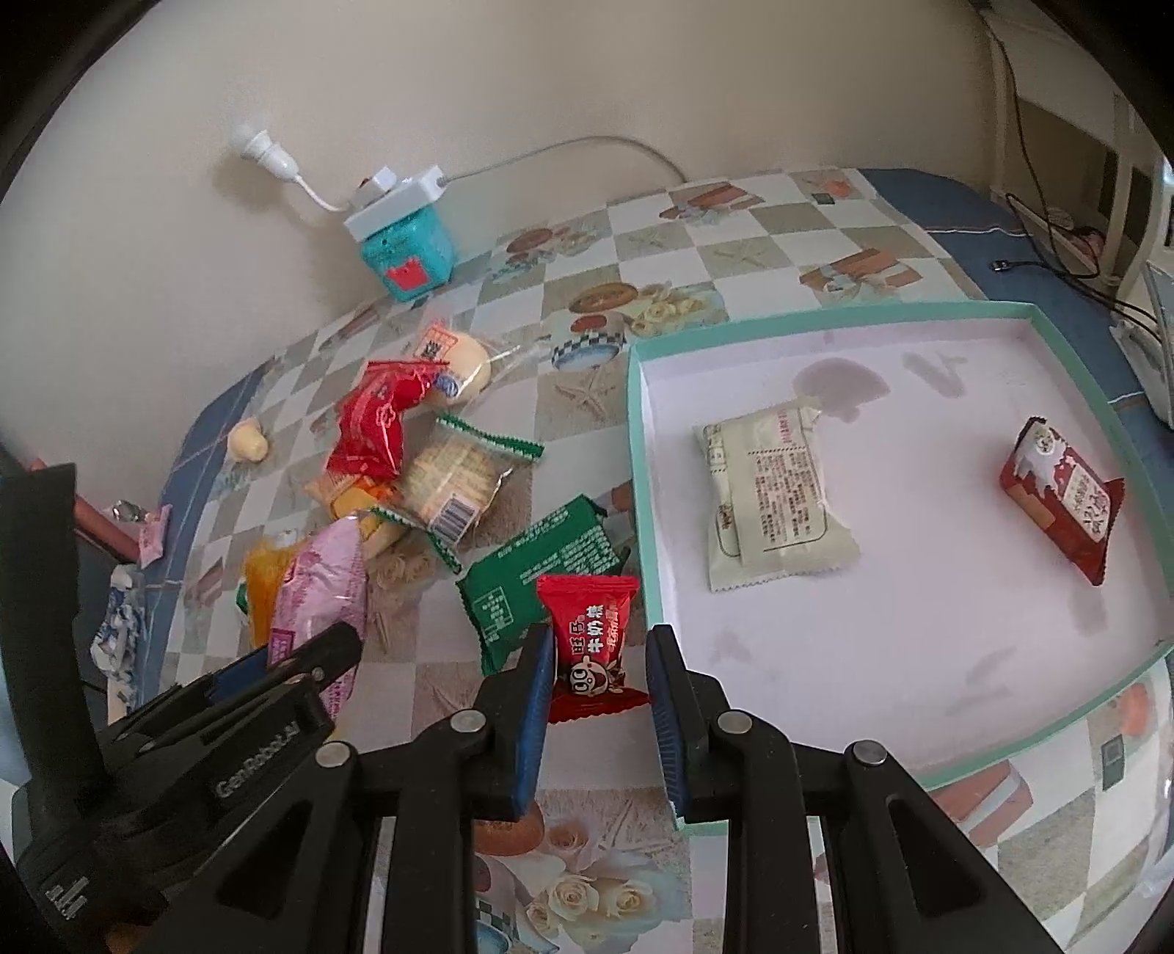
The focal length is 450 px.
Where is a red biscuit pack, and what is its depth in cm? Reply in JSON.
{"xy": [588, 607], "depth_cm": 12.2}
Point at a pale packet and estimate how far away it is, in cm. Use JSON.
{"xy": [772, 525], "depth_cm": 17.6}
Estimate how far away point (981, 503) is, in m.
0.16
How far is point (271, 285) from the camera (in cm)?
43.4
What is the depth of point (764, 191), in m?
0.34
